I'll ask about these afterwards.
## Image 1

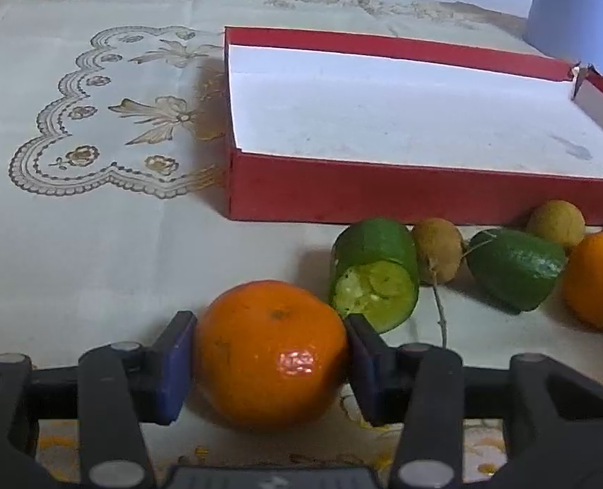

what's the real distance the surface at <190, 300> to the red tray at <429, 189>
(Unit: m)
0.11 metres

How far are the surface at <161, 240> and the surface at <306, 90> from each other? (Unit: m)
0.18 metres

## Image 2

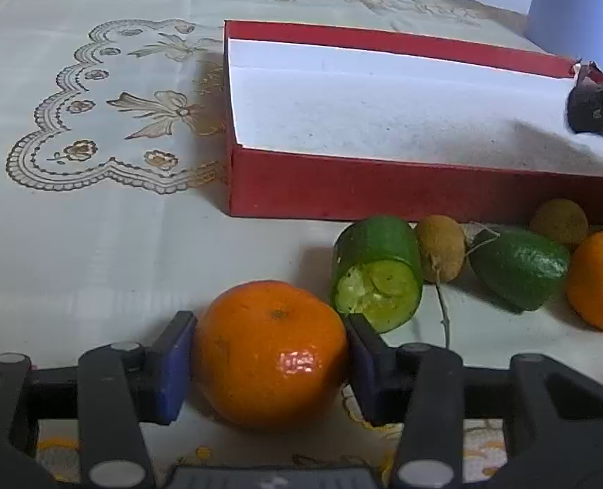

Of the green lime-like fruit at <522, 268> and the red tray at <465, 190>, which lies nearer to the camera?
the green lime-like fruit

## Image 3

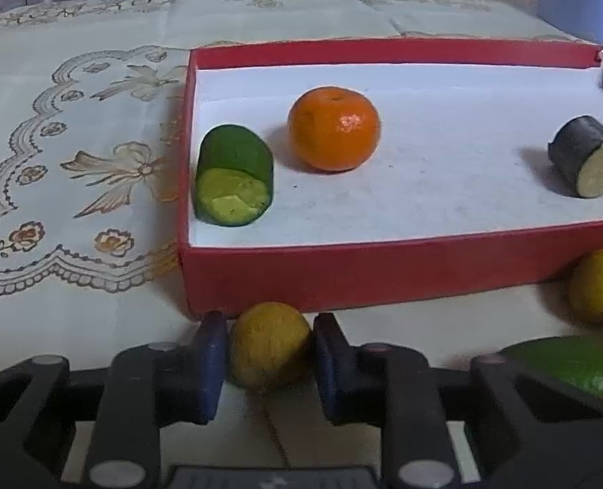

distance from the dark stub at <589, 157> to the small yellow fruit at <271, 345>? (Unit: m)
0.18 metres

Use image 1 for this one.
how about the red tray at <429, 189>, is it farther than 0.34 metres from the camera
no

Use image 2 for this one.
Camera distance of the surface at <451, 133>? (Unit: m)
0.32 metres

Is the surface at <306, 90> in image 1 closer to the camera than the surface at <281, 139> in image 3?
no

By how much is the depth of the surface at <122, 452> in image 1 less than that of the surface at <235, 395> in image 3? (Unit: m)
0.09 metres

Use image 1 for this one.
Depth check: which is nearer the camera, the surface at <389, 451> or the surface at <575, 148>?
the surface at <389, 451>

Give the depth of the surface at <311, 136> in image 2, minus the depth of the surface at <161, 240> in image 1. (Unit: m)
0.08 metres

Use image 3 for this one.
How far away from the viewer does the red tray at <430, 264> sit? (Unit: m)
0.17 metres

